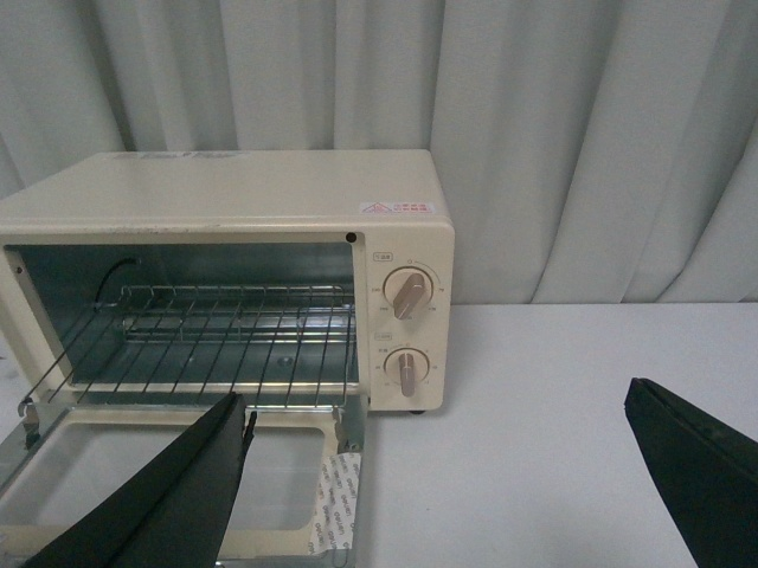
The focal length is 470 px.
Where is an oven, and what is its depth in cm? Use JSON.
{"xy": [172, 281], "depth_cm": 53.6}
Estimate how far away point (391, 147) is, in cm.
50.2
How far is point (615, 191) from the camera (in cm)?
50.0
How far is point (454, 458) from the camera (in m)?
0.408
